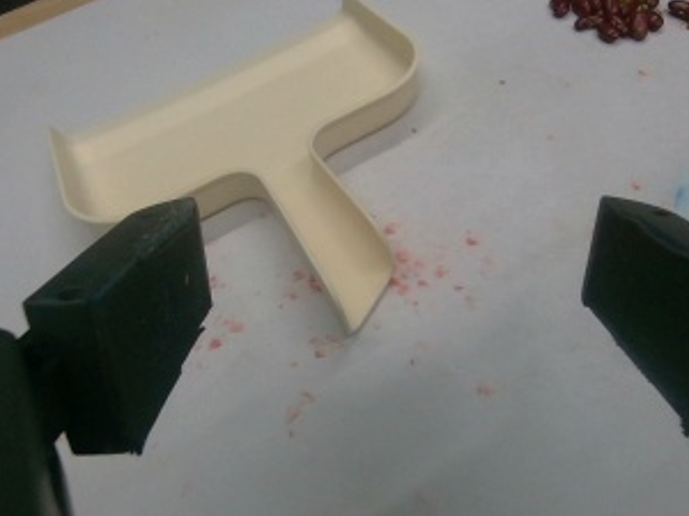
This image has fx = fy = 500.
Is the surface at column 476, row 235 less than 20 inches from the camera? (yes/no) yes
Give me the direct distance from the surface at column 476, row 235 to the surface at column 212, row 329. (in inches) Estimated: 4.2 inches.
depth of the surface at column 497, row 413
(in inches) The camera is 6.0 inches from the surface at column 497, row 413.
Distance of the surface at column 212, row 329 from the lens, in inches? The surface at column 212, row 329 sits about 7.6 inches away.
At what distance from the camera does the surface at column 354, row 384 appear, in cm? Depth: 16.8 centimetres.
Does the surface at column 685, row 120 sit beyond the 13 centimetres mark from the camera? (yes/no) yes
